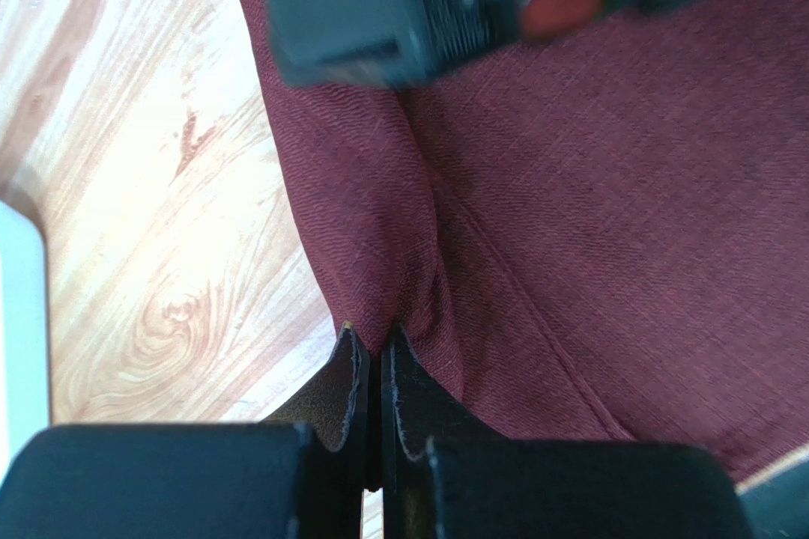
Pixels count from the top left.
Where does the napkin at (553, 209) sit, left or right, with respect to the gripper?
right
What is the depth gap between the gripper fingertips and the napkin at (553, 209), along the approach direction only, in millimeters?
around 24 millimeters
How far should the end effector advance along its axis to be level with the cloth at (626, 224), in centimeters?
around 1.7 centimeters
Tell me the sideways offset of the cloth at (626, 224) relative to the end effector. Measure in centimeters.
7.0 centimeters to the right
